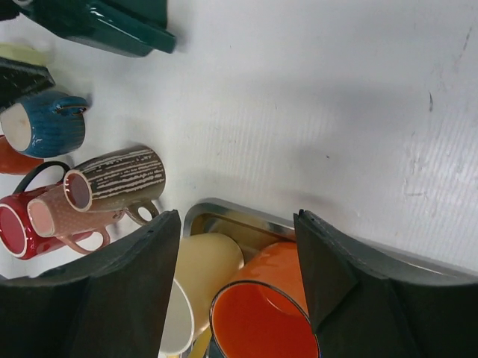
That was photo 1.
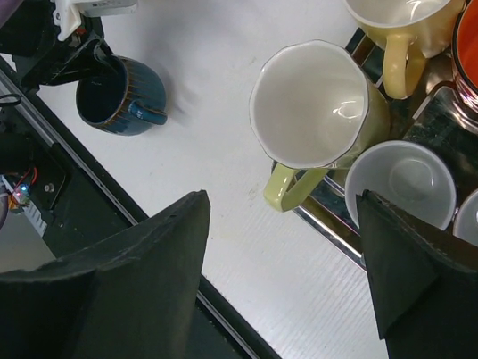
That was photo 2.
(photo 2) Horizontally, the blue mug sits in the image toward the left.
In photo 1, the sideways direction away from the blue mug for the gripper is right.
